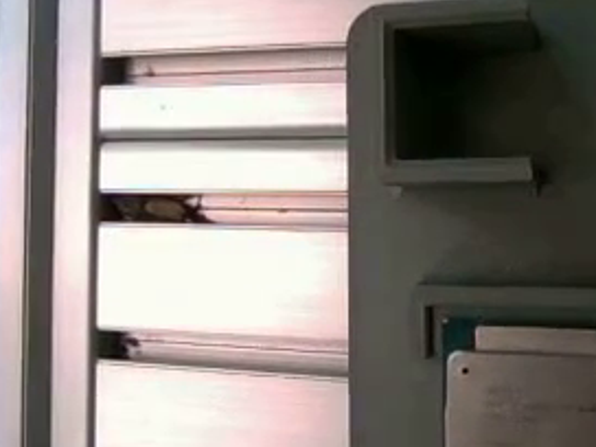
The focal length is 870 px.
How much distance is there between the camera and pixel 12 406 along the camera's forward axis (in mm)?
283

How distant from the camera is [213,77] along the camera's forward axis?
261mm

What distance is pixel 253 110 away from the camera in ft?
0.832

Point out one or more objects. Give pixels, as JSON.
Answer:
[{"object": "cpu", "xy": [542, 441]}]

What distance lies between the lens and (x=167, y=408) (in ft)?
0.872

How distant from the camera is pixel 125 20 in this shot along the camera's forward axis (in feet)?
0.846

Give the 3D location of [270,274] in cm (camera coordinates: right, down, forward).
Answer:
(-0.8, 1.5, 25.3)

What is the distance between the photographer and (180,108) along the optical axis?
26.0cm

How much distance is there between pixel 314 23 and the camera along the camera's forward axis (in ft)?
0.789

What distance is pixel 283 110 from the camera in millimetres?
251
